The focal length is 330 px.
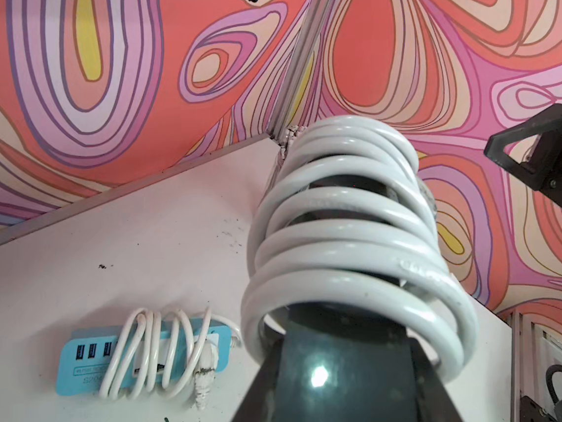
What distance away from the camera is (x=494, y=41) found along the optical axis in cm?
53.2

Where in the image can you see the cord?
(353, 240)

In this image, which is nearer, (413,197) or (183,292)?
(413,197)

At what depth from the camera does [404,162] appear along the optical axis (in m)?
0.12

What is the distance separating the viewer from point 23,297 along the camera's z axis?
452mm

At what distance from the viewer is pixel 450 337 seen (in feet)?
0.27

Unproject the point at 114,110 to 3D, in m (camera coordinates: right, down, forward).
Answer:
(-0.247, -0.146, 0.545)

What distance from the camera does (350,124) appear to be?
5.35 inches

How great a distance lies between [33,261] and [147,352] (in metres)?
0.21

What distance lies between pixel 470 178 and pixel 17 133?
0.75 m

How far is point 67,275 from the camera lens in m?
0.48

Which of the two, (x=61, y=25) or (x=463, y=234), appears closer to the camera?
(x=61, y=25)

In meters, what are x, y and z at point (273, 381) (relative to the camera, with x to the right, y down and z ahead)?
(-0.001, 0.036, 0.081)

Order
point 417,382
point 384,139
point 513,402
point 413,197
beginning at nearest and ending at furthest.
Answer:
point 417,382 → point 413,197 → point 384,139 → point 513,402

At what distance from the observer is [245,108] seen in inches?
30.56

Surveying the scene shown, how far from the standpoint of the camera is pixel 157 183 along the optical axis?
0.65m

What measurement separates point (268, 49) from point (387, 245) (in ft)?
2.32

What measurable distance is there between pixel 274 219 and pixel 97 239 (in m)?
0.49
